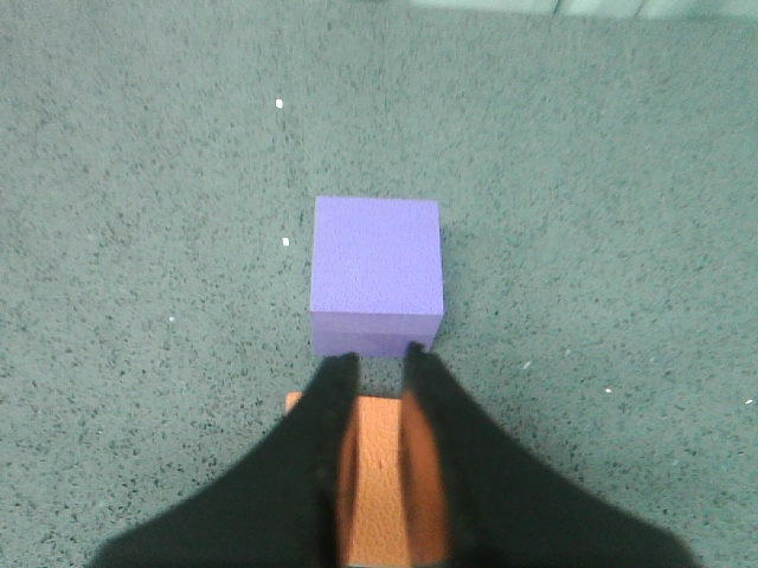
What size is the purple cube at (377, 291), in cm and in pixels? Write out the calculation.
True size ≈ 8.1 cm
Edge pixels: (375, 355), (380, 199)
Size in the image = √((380 - 375)² + (355 - 199)²) = 156 px
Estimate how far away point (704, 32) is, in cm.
44.6
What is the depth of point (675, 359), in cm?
31.9
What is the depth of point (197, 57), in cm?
40.7
